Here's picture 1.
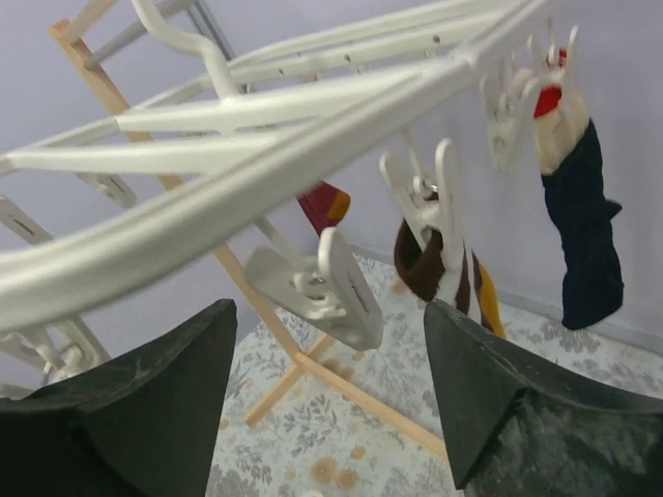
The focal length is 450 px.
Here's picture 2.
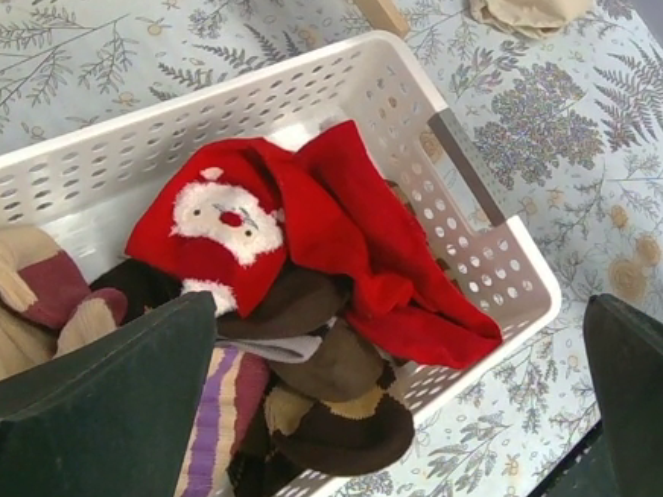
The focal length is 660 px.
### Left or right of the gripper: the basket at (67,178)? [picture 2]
It's left for the basket at (67,178).

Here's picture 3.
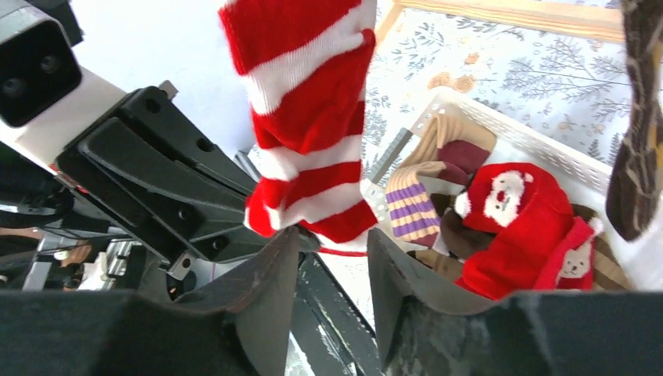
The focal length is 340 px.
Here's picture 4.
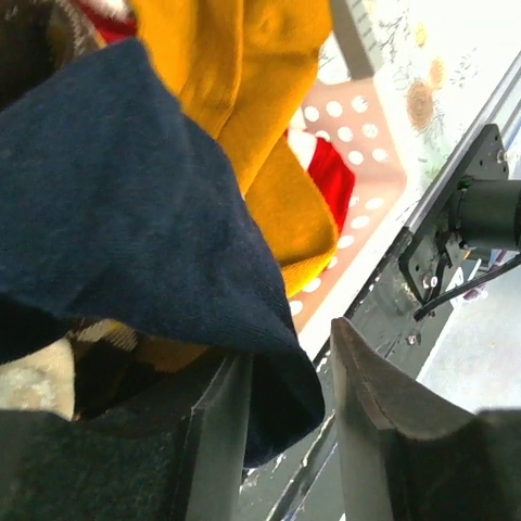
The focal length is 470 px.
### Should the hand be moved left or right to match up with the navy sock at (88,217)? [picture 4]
Left for the navy sock at (88,217).

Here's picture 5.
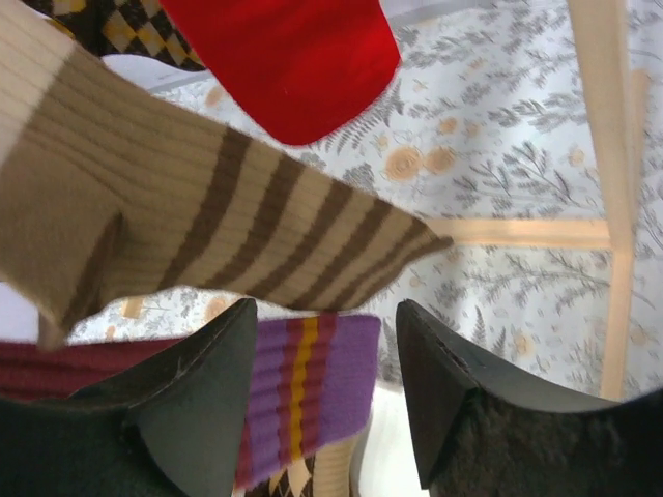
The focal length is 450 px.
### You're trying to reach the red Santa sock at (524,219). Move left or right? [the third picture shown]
I'm going with right.

